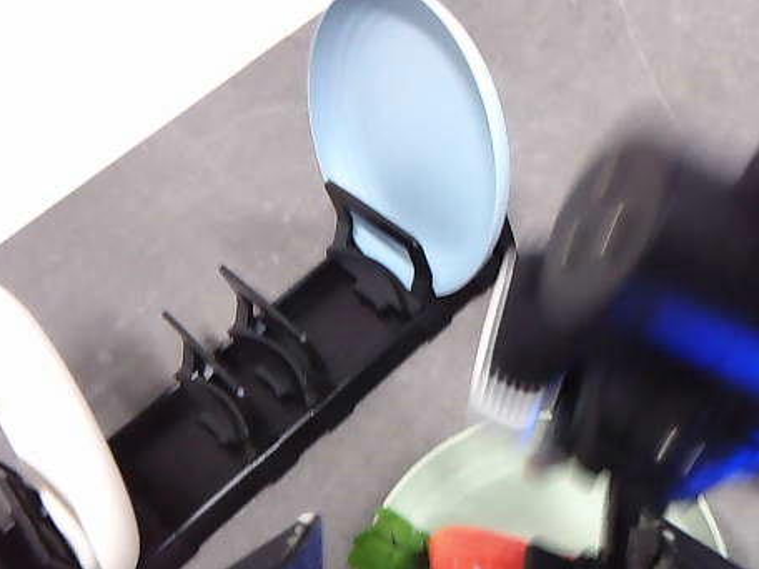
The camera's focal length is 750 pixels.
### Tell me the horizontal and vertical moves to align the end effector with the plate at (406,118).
4.9cm to the left, then 6.2cm up

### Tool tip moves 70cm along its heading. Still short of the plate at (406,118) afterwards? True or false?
False

